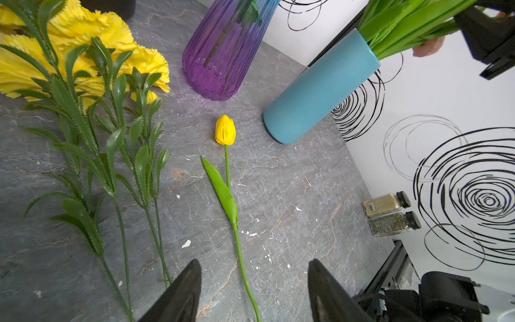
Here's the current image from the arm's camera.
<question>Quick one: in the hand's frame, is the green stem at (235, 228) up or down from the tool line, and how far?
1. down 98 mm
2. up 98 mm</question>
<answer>1.</answer>
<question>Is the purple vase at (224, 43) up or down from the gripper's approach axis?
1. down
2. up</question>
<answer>2.</answer>
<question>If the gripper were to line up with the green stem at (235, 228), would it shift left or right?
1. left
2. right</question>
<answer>1.</answer>
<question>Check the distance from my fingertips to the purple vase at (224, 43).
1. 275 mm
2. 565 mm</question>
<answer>1.</answer>
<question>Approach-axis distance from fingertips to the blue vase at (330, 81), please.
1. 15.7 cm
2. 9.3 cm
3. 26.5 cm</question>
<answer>3.</answer>
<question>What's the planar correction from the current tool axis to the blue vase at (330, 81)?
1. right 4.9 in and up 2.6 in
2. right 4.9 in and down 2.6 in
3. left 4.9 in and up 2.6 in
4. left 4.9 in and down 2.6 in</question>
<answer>1.</answer>
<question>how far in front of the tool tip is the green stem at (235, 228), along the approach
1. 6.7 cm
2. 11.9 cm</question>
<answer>2.</answer>
